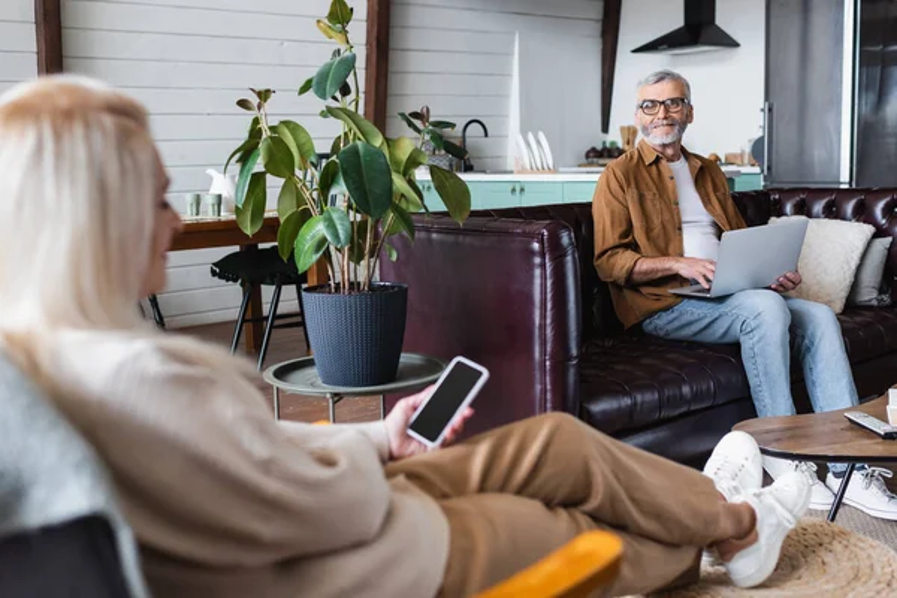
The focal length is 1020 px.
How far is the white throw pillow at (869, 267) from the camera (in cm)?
405.9
